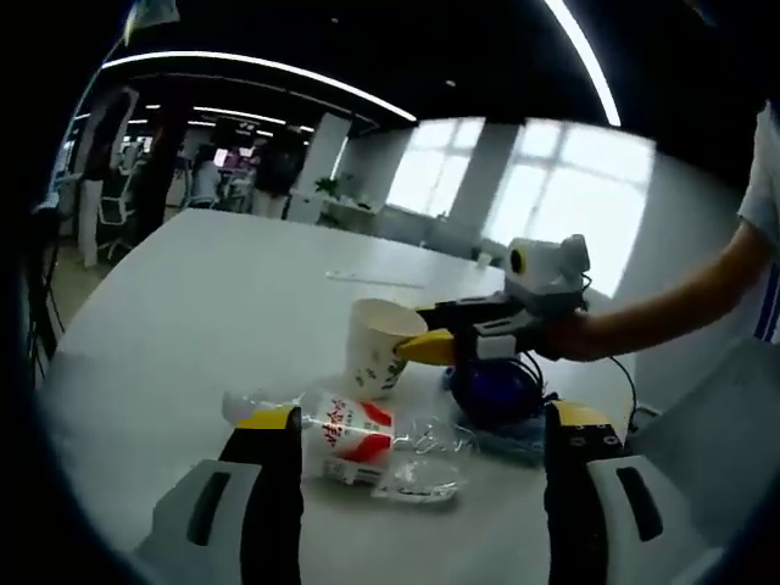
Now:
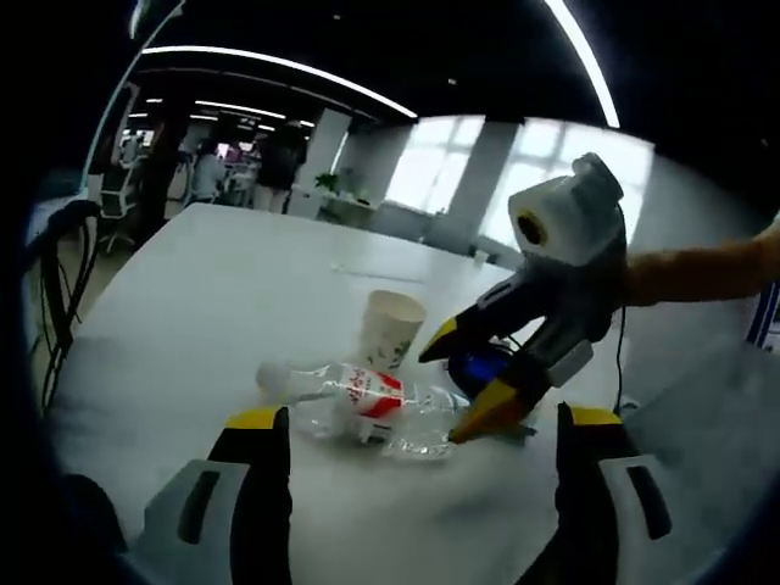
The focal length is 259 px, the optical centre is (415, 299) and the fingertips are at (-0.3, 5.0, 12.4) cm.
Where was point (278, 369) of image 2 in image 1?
[242, 400]
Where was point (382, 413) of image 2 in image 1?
[367, 457]
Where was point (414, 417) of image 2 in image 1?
[409, 455]
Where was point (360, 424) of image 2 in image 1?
[342, 466]
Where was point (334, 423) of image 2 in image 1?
[310, 464]
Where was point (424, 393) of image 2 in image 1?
[421, 426]
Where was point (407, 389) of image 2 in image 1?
[399, 423]
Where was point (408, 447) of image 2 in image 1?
[404, 487]
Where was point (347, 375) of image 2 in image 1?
[325, 409]
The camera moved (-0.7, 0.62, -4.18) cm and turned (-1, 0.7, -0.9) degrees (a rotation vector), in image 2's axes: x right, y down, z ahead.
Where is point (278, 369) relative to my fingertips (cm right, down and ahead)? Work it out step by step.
Same point in image 1: (242, 400)
Lens distortion: too large to triangulate
Depth ~ 17.4 cm
Right of the camera ~ -10.6 cm
Down from the camera ~ 5.4 cm
Offset = (right, down, depth) - fingertips = (-10.6, 5.4, 17.4) - (-0.3, 5.0, 12.4) = (-10.3, 0.4, 5.0) cm
Between the fingers? no
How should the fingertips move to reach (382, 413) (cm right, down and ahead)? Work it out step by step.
Same point in image 1: (367, 457)
Lens distortion: too large to triangulate
Depth ~ 17.1 cm
Right of the camera ~ -2.4 cm
Down from the camera ~ 8.1 cm
Offset = (right, down, depth) - fingertips = (-2.4, 8.1, 17.1) - (-0.3, 5.0, 12.4) = (-2.1, 3.1, 4.7) cm
Between the fingers? no
